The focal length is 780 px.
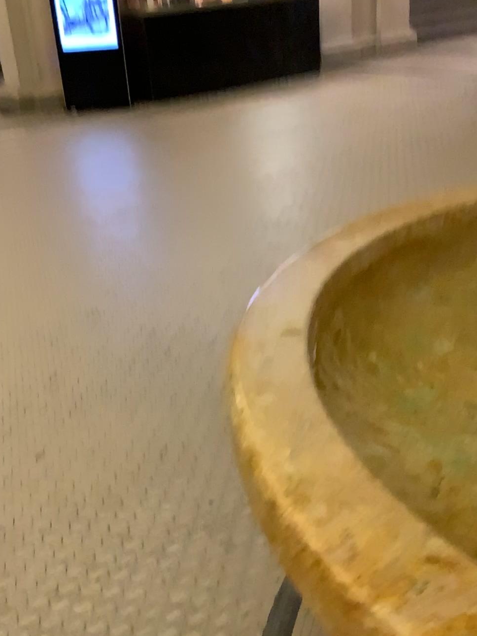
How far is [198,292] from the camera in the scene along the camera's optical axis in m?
3.49

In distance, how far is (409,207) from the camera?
183 cm

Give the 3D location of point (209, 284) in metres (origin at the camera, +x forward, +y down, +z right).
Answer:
(3.55, -0.15, -0.13)

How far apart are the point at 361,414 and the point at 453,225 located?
78 centimetres

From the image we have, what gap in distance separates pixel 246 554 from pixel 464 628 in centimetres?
132

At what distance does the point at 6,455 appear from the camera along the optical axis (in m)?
2.44

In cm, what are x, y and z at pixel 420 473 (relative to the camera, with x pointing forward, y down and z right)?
(120, 24, 27)

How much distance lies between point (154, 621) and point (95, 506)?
18.5 inches

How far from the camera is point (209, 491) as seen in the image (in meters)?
2.22

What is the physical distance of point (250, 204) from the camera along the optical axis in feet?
14.4

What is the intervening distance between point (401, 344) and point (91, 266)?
2.60 m

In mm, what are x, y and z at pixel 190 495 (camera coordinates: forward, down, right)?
(2204, 500, -133)

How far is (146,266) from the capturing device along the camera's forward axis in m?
3.79

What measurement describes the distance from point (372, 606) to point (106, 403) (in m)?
2.01

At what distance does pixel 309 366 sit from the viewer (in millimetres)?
1366

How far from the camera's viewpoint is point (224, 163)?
4984mm

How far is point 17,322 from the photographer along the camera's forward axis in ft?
11.1
